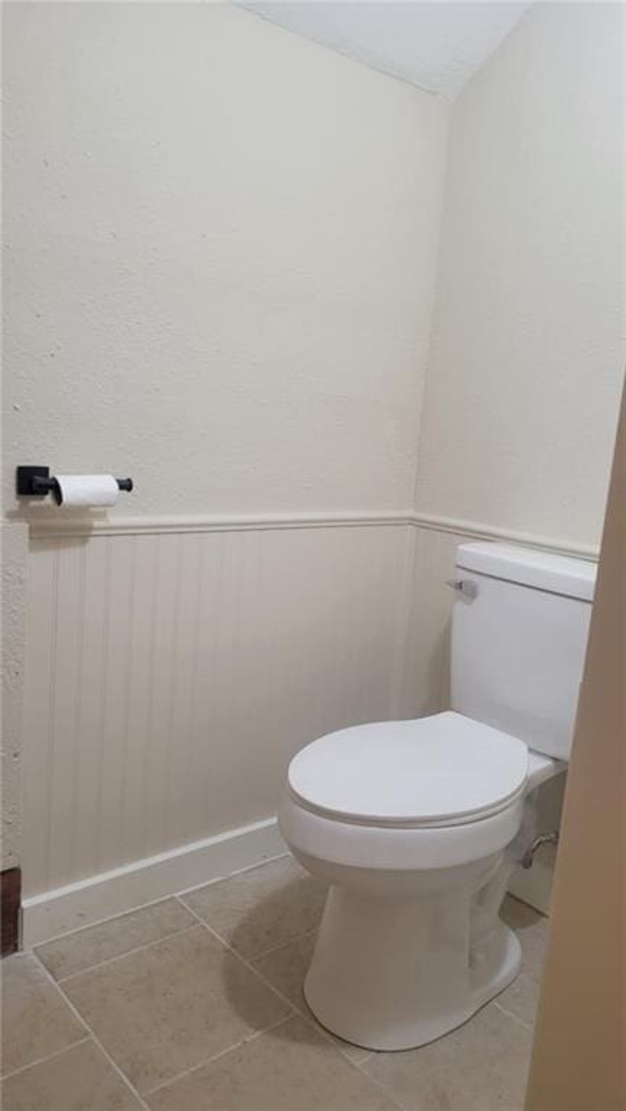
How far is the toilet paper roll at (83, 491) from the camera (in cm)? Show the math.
Edge pixels: (58, 492), (120, 492)
True span ≈ 10.9 cm
Span in pixels = 120 - 58 = 62 px
Focal length ≈ 810 px
Depth = focal length × true span / span in pixels = 810 × 10.9 / 62 = 142.4 cm
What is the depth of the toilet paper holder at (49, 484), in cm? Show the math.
Edge pixels: (15, 475), (132, 491)
True span ≈ 20.7 cm
Span in pixels = √((132 - 15)² + (491 - 475)²) = 118 px
Depth = focal length × true span / span in pixels = 810 × 20.7 / 118 = 142.1 cm
